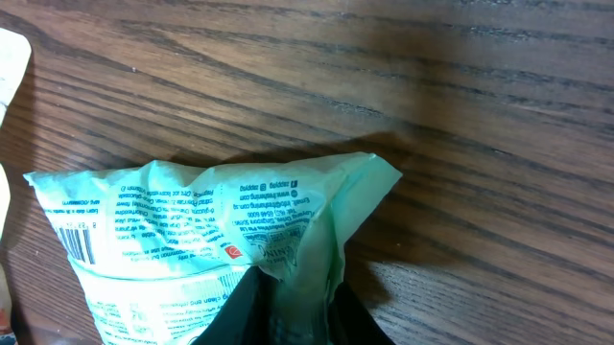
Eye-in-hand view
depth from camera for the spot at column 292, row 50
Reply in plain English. The spot at column 292, row 50 has a depth from the camera of 3.6 in.
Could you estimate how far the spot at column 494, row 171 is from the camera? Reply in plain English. The z-distance from the camera to the spot at column 494, row 171 is 3.3 in.
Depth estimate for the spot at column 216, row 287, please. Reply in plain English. The camera's distance to the spot at column 216, row 287 comes out to 3.8 in.
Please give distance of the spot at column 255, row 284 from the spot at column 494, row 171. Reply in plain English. The 3D distance between the spot at column 255, row 284 and the spot at column 494, row 171 comes to 2.8 in.
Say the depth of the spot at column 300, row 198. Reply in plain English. From the look of it, the spot at column 300, row 198 is 3.1 in from the camera.
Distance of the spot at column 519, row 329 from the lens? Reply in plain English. The spot at column 519, row 329 is at a depth of 3.7 in.
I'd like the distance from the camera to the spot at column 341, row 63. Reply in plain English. Seen from the camera, the spot at column 341, row 63 lies at a depth of 3.4 in.
